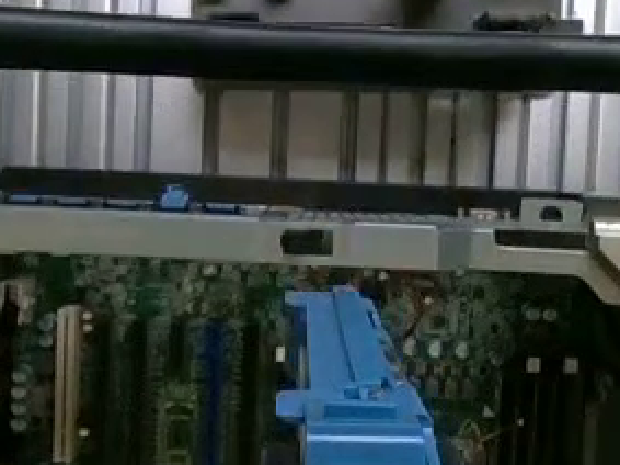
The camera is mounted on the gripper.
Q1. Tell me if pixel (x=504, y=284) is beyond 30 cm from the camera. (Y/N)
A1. Y

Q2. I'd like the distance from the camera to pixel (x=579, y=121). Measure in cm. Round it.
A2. 49 cm

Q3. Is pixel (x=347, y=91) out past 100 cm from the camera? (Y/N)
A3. N

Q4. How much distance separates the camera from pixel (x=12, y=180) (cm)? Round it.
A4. 48 cm

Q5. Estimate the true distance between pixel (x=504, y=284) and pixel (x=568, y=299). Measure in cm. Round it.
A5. 4 cm

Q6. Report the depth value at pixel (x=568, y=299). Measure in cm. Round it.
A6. 49 cm

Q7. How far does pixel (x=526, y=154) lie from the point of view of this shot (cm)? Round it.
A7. 50 cm

